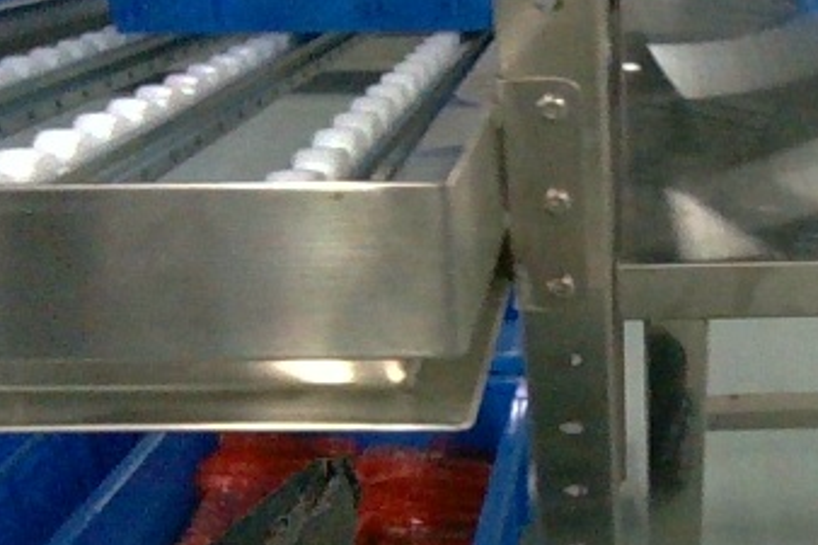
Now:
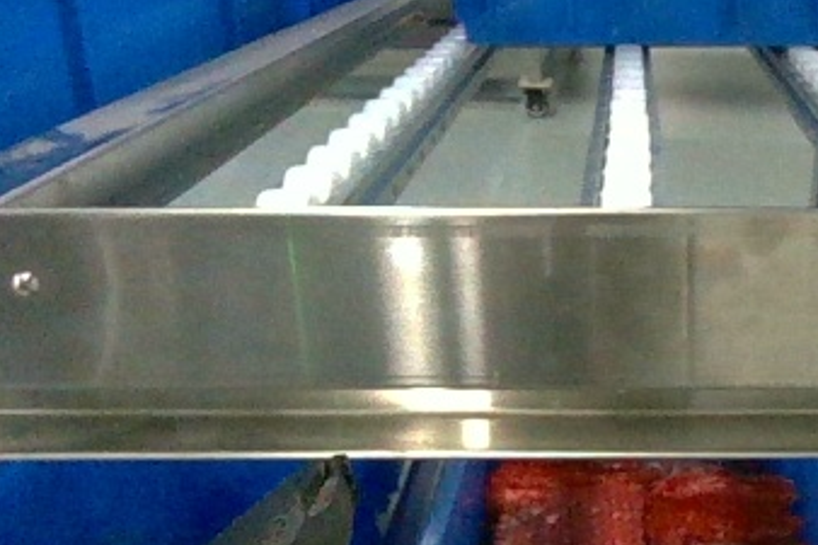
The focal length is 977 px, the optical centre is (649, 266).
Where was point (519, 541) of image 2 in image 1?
[207, 526]
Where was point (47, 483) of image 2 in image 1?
out of view
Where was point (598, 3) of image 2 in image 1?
out of view
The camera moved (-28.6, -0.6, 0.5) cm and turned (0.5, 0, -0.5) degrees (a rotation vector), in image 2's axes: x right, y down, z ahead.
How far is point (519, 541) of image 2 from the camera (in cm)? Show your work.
Same point in image 1: (207, 526)
Lens distortion: small
Corrected for the turn = (207, 526) rotated by (-0.5, 0, 0.5) degrees = (204, 531)
Disparity in x = 204 - 519 = -315 px
Pixels from centre = 204 - 649 = -445 px
Depth = (focal length × move right - pixels from centre × move ahead) / disparity = (977 × (-28.6) - (-445) × 0.5) / (-315) = (-27942.2 - (-222.5)) / (-315) = -27719.7 / (-315) = 88.0 cm
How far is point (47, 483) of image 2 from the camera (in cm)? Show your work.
Same point in image 1: out of view, so can't triangulate
Depth ≈ 94.4 cm
